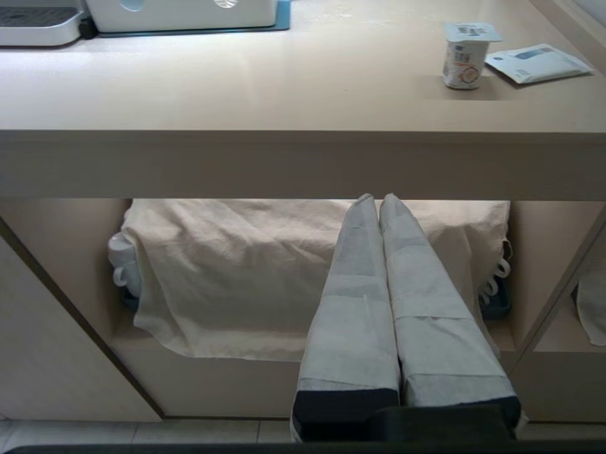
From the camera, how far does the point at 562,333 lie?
77.7 cm

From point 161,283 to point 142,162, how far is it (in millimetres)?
387

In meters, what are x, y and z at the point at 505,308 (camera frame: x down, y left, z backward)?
(0.161, -0.402, -0.778)

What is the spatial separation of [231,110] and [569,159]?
386 millimetres

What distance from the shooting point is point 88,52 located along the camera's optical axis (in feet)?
2.065

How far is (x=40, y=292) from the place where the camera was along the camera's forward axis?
0.691 meters

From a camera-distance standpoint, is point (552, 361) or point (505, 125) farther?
point (552, 361)

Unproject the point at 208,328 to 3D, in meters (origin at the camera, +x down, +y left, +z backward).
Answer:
(0.204, 0.187, -0.839)

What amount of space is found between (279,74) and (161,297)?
1.672 ft

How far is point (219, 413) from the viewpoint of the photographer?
3.473ft

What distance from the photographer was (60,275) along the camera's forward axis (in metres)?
0.710

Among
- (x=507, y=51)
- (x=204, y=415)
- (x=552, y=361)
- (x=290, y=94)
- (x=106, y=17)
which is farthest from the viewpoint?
(x=204, y=415)

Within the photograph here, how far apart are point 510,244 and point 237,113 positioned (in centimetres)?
55.4

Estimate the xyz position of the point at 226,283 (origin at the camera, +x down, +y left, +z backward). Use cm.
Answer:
(11.0, 14.7, -81.3)

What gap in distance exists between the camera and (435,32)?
62.6 centimetres

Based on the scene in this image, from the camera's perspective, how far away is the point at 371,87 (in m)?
0.504

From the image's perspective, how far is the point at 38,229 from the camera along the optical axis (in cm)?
66.0

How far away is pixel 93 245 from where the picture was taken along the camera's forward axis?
79.1cm

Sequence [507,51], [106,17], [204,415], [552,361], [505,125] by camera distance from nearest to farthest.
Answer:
[505,125] < [507,51] < [106,17] < [552,361] < [204,415]

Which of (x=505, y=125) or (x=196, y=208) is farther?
(x=196, y=208)

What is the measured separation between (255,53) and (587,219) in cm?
51.9

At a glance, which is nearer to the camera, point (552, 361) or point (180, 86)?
point (180, 86)
